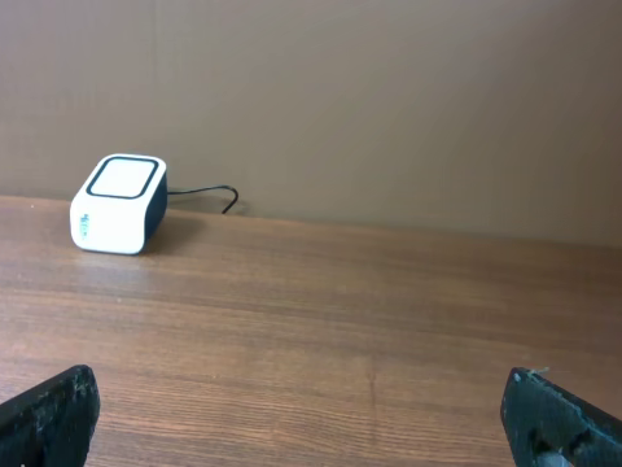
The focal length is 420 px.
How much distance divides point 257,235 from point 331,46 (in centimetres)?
27.0

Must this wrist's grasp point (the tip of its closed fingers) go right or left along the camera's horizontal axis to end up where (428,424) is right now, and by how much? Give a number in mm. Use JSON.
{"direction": "right", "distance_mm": 91}

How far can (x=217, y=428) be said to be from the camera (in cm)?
29.5

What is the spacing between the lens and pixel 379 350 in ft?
1.273

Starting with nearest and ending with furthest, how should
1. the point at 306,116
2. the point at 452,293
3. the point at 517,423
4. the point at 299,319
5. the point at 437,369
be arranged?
the point at 517,423, the point at 437,369, the point at 299,319, the point at 452,293, the point at 306,116

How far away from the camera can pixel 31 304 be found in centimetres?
39.7

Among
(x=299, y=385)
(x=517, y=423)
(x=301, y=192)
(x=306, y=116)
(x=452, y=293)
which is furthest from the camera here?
(x=301, y=192)

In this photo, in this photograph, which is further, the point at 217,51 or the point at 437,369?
the point at 217,51

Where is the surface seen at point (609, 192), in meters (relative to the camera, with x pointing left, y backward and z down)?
(-0.443, -0.630, -0.061)

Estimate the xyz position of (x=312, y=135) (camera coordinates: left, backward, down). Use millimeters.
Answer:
(-2, -599, -139)

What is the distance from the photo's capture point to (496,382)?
1.206 ft

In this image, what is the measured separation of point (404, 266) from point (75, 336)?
0.374 meters

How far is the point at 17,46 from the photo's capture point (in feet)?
1.808

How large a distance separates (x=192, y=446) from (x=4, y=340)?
0.203 meters

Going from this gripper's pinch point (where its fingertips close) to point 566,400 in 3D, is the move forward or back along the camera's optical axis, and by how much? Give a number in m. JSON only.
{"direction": "back", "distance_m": 0.019}

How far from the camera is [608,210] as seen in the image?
0.641 m

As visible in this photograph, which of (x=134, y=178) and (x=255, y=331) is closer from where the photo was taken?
(x=255, y=331)

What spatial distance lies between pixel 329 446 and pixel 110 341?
0.208 m

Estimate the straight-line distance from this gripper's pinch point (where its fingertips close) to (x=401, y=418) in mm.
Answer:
260

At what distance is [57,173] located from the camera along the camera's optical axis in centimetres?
62.5

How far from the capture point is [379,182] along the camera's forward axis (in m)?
0.628

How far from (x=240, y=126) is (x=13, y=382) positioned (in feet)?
1.337

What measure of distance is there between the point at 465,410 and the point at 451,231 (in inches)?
14.48

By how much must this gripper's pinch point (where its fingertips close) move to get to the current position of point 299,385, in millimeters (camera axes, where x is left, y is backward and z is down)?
(6, -245, 89)

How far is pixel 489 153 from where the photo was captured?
1.993 feet

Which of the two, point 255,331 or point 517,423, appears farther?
point 255,331

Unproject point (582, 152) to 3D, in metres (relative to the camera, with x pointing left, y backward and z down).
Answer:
(-0.388, -0.605, -0.116)
